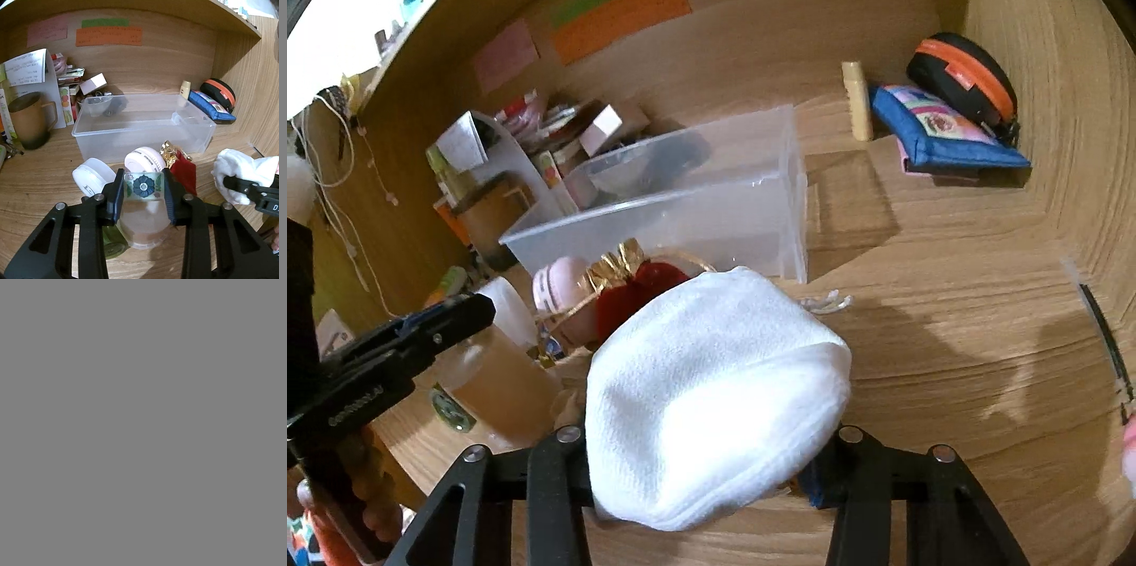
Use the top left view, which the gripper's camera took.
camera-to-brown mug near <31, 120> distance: 0.207 meters
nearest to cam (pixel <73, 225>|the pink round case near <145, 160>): pixel <73, 225>
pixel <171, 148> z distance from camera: 0.207 meters
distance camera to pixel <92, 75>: 0.370 meters
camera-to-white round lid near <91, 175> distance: 0.142 meters
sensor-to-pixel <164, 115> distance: 0.371 meters
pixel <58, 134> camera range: 0.295 meters
